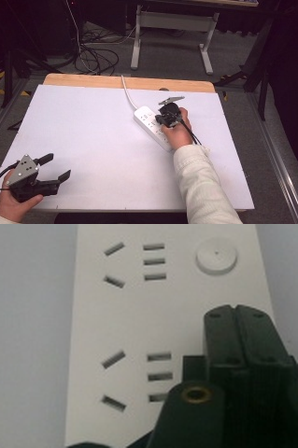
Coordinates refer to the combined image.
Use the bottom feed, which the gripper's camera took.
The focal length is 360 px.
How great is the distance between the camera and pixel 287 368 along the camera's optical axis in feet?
0.23

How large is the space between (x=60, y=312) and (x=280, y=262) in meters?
0.10

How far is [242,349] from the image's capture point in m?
0.08

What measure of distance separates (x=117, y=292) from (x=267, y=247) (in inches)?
3.13

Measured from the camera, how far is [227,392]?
0.07 metres

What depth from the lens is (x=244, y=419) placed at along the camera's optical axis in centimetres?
7.5

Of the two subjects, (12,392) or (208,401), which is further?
(12,392)

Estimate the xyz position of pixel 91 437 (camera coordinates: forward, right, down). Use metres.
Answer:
(0.099, -0.015, 0.027)

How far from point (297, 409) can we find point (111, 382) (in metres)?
0.06

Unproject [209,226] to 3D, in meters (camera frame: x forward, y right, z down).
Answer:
(0.130, 0.023, -0.041)

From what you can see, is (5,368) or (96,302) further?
(5,368)

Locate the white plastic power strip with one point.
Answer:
(163, 282)

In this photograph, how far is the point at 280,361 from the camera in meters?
0.07

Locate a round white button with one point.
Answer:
[216, 256]

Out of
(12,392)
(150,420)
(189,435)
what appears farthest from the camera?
(12,392)

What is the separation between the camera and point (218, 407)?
67 mm

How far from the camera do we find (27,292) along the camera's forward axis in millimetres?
165

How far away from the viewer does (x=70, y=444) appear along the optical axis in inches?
3.79

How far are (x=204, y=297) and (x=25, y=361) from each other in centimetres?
7.9
